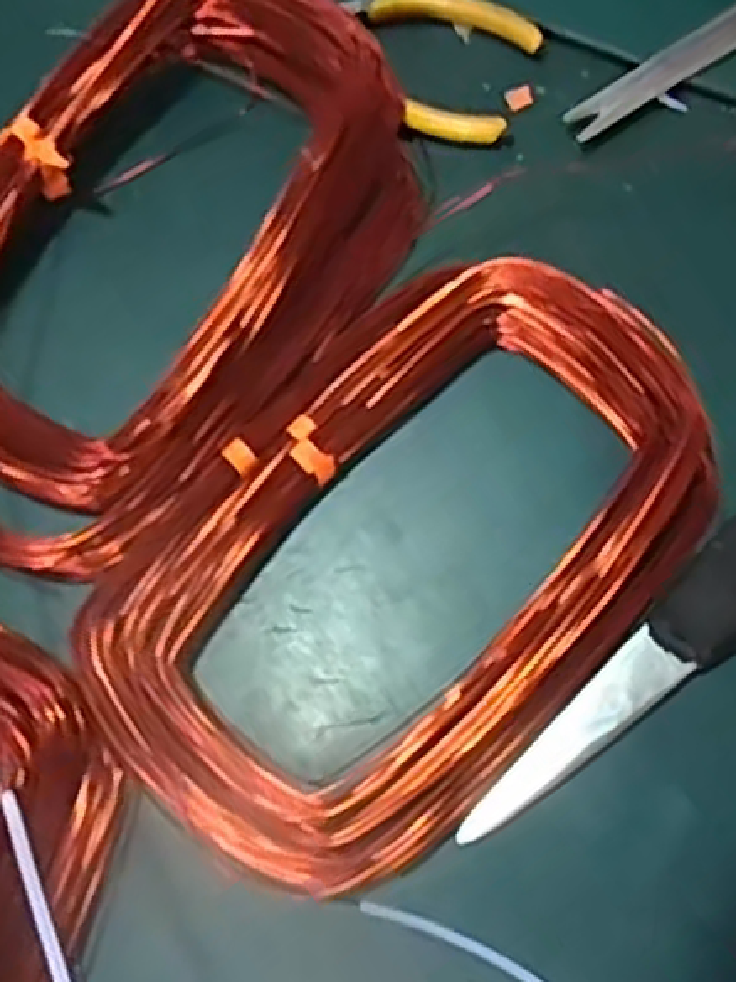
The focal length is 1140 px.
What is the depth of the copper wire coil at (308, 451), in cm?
30.4
